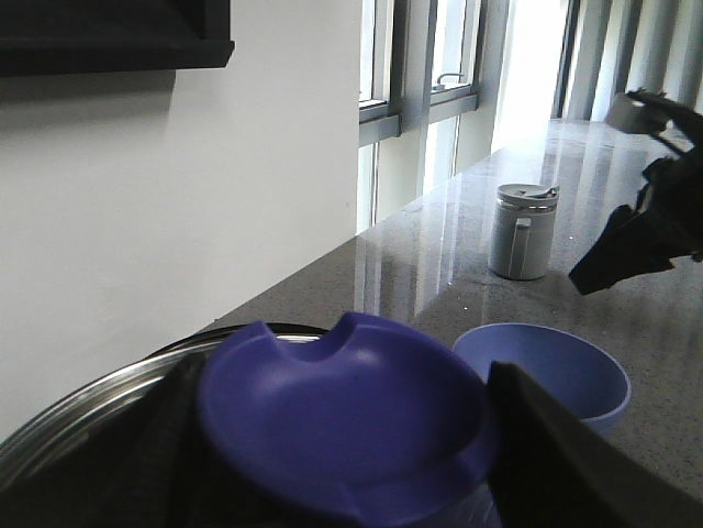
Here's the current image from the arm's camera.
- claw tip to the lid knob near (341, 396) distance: 1 centimetre
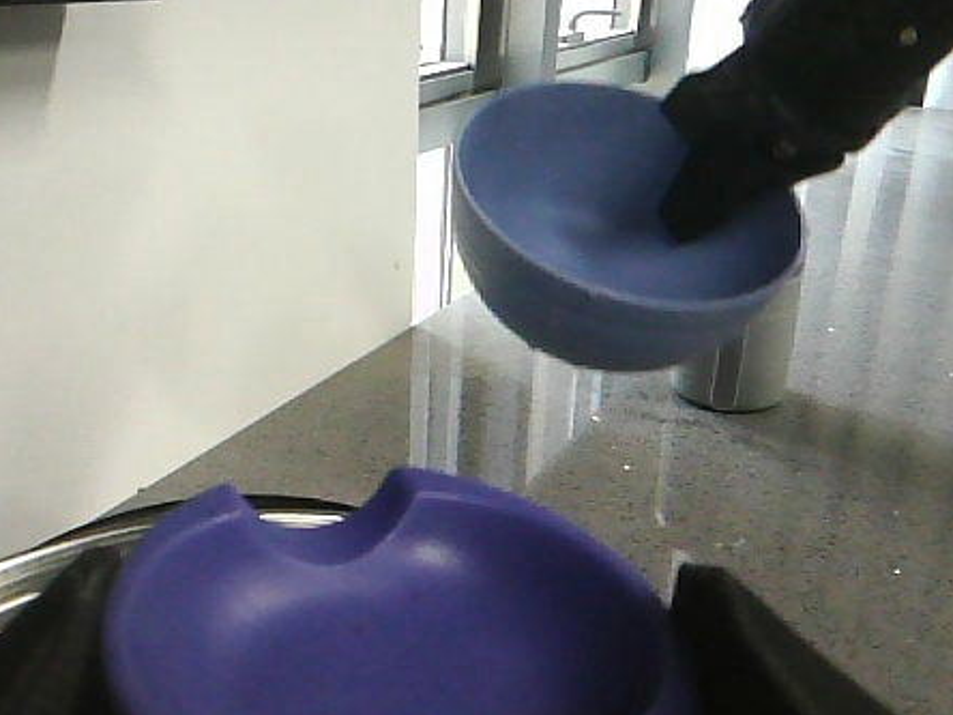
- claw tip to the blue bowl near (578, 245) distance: 36 centimetres
